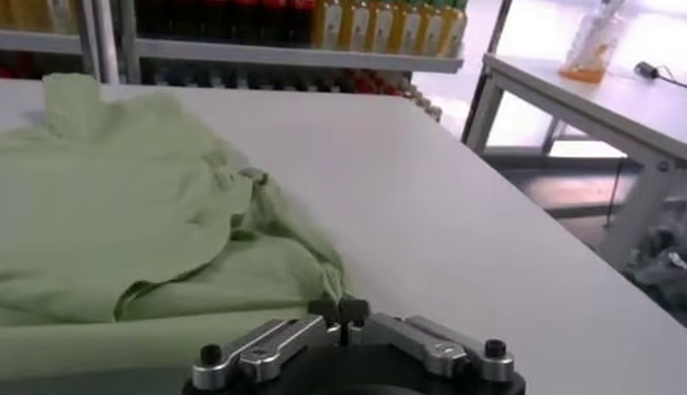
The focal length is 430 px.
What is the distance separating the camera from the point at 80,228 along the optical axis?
284mm

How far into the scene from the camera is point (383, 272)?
0.322 m

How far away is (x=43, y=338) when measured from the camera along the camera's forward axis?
200mm

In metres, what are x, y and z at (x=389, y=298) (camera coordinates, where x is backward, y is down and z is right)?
(-0.299, 0.070, 0.032)

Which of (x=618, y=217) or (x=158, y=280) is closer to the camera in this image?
(x=158, y=280)

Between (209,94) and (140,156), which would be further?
(209,94)

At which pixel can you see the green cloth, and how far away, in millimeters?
[76, 215], 296 millimeters

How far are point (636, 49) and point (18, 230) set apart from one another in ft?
9.167

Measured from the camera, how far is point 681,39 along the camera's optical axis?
237.1 centimetres

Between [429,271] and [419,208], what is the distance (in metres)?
0.092

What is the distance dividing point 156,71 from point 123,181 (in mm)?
1042

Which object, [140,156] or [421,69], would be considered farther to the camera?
[421,69]

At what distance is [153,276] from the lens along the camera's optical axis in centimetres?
24.4

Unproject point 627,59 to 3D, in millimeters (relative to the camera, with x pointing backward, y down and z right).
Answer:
(-2328, -719, 1486)

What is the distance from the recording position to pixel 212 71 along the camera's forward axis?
1.278 metres

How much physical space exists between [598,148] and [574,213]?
1.337 meters

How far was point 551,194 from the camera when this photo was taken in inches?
90.47

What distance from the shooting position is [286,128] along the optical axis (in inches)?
20.42
